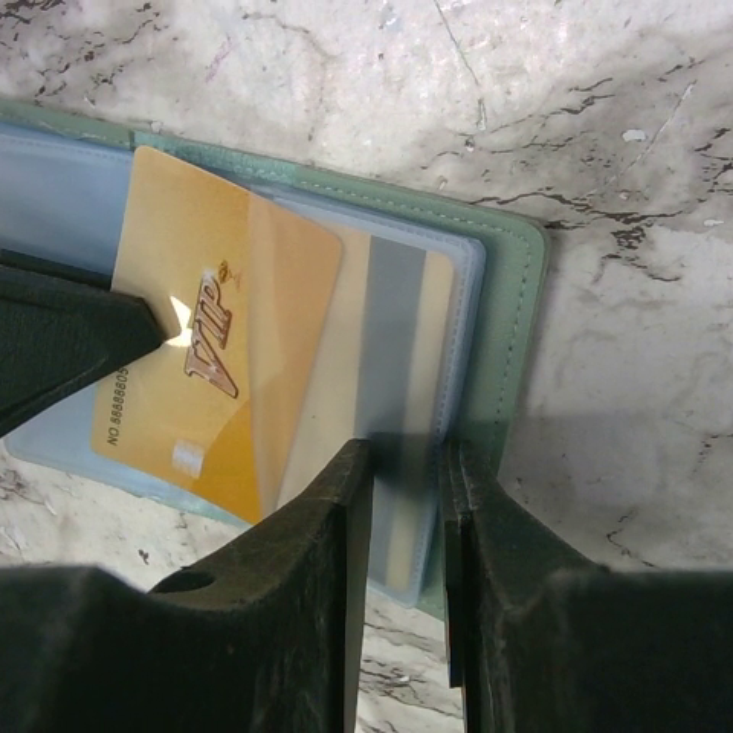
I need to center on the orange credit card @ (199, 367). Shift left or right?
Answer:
left
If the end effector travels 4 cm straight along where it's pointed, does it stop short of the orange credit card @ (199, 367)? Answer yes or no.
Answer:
no
